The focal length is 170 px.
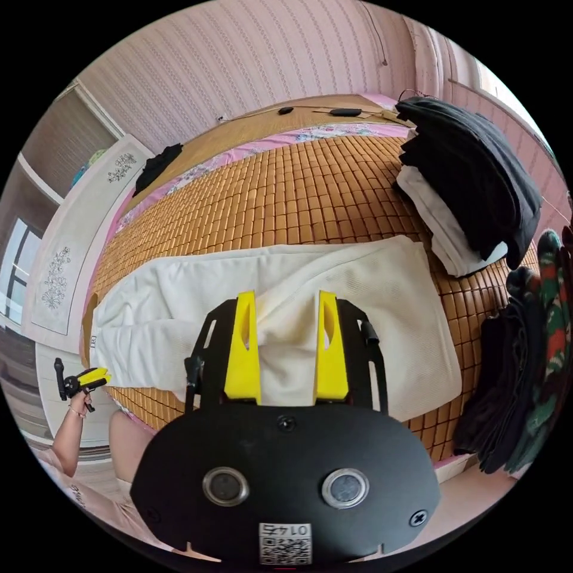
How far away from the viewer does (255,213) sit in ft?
1.028

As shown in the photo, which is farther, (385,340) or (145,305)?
(145,305)

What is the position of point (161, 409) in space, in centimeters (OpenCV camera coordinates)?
(-23.8, 21.8, 21.4)

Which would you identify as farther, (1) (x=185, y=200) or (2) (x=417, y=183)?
(1) (x=185, y=200)

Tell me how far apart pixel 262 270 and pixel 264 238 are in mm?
68

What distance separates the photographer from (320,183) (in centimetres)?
30.1

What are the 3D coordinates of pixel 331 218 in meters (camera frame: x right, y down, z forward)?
(0.074, -0.127, 0.264)

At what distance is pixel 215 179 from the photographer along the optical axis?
42.4 cm

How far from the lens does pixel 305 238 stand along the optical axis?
0.264 meters

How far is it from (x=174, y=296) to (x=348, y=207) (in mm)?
373

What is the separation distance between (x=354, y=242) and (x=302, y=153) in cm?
33.4

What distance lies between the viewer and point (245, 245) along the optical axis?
291mm

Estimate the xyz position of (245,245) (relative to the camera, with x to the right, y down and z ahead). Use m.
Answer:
(-0.078, -0.087, 0.291)

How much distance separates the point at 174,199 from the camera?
0.480m

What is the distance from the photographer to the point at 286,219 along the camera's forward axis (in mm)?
291

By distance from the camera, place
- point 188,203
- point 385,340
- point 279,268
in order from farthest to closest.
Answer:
point 188,203 > point 279,268 > point 385,340

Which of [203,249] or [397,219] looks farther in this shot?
[203,249]

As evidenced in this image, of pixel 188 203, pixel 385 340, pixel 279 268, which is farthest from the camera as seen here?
pixel 188 203

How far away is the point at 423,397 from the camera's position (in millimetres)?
144

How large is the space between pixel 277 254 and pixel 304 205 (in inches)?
4.72

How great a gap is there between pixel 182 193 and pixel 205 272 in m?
0.440

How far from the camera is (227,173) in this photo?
42.0cm

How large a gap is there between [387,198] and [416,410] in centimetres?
33.9
